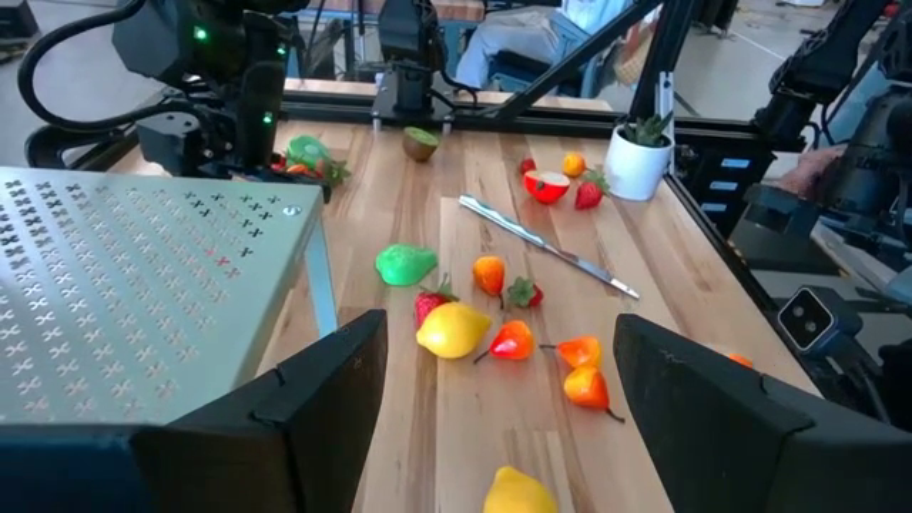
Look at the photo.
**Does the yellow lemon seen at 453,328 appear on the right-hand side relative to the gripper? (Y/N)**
N

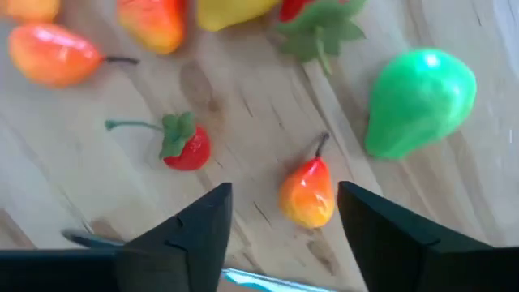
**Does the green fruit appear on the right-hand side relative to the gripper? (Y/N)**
Y

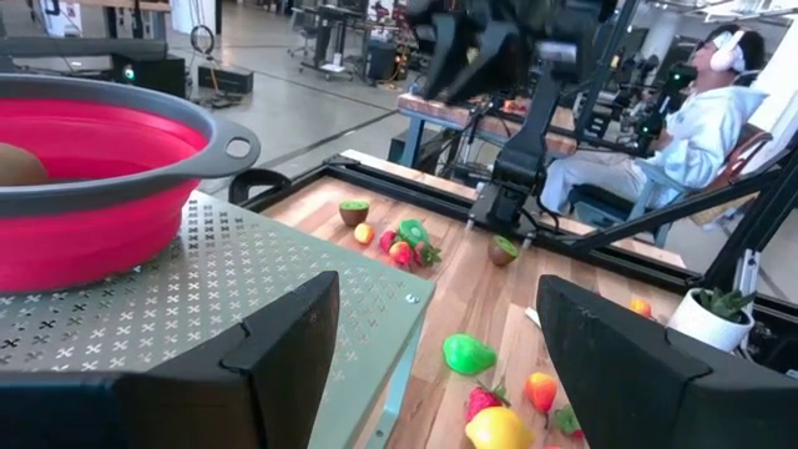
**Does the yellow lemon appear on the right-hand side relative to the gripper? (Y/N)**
Y

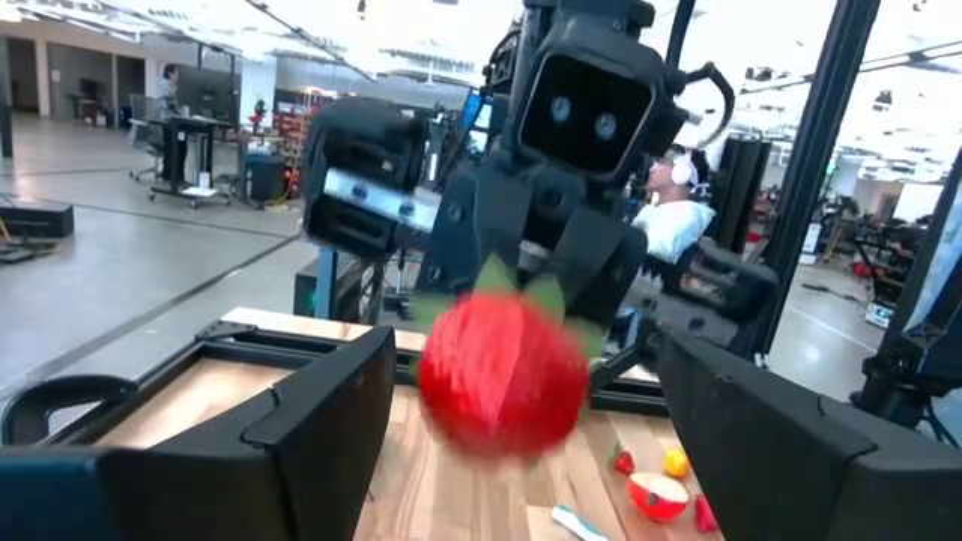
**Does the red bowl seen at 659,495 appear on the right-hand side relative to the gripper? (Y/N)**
Y

